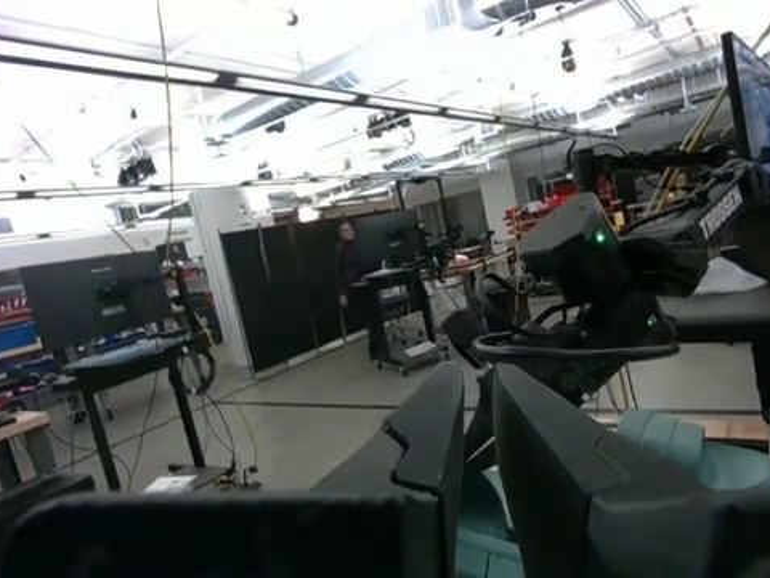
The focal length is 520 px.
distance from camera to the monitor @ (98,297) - 277 cm
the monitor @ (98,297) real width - 42 cm
